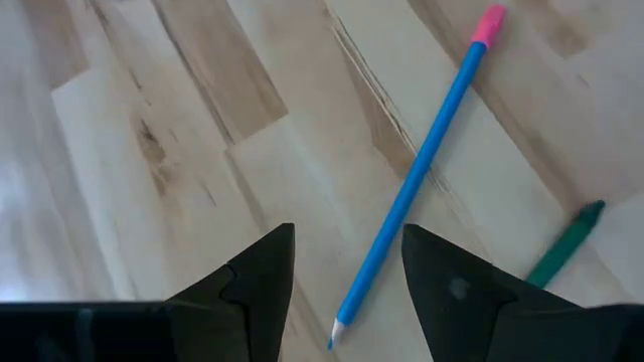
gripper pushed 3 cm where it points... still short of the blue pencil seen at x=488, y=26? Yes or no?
yes
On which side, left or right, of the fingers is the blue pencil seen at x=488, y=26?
right
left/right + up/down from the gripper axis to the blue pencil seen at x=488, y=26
right: 7.3 cm, up: 7.4 cm
